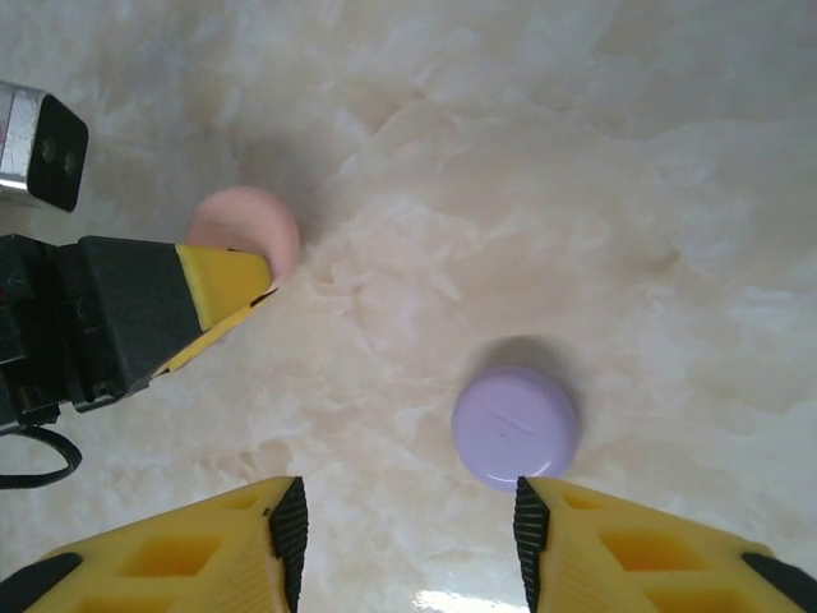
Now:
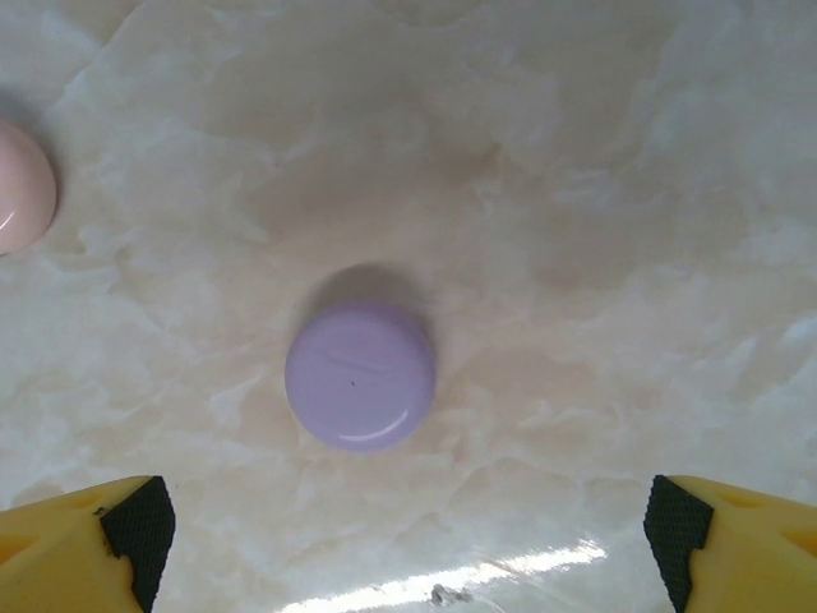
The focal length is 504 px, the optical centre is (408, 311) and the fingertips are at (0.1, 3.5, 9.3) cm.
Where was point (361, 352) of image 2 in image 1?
[514, 412]
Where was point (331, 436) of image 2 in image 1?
[479, 471]
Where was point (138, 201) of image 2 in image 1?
[374, 252]
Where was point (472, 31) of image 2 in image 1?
[671, 148]
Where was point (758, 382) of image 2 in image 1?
out of view
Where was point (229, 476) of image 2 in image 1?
[398, 475]
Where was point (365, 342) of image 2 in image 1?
[519, 405]
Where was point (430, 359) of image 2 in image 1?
[574, 432]
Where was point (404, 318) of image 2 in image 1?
[557, 393]
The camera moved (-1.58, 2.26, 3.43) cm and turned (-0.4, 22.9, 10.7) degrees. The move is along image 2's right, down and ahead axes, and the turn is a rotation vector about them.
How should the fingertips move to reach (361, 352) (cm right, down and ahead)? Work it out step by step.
In image 1: (514, 412)
Lens distortion: small
Corrected for the turn = (514, 412) rotated by (0.4, -22.9, -10.7) degrees = (328, 405)
Shift in y = 405 − 352 = 53 px
Pixels from centre = 405 − 311 = 94 px
Depth = (focal length × move down − pixels from centre × move ahead) / shift = (504 × 2.26 − 94 × 3.43) / 53 = (1139.04 − 322.42) / 53 = 816.62 / 53 = 15.4 cm
Right of the camera = (x − centre x) × depth / focal length = (361 − 408) × 15.4 / 504 = -1.4 cm
Down from the camera = (y − centre y) × depth / focal length = (352 − 311) × 15.4 / 504 = 1.3 cm
Offset = (right, down, depth) − fingertips = (-1.4, 1.3, 15.4) − (0.1, 3.5, 9.3) = (-1.5, -2.2, 6.1) cm
Between the fingers? no
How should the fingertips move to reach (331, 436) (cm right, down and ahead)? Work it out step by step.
In image 1: (479, 471)
Lens distortion: small
Corrected for the turn = (479, 471) rotated by (0.4, -22.9, -10.7) degrees = (305, 472)
Shift in y = 472 − 436 = 36 px
Pixels from centre = 472 − 311 = 161 px
Depth = (focal length × move down − pixels from centre × move ahead) / shift = (504 × 2.26 − 161 × 3.43) / 36 = (1139.04 − 552.23) / 36 = 586.81 / 36 = 16.3 cm
Right of the camera = (x − centre x) × depth / focal length = (331 − 408) × 16.3 / 504 = -2.5 cm
Down from the camera = (y − centre y) × depth / focal length = (436 − 311) × 16.3 / 504 = 4.0 cm
Offset = (right, down, depth) − fingertips = (-2.5, 4.0, 16.3) − (0.1, 3.5, 9.3) = (-2.6, 0.5, 7.0) cm
Between the fingers? no
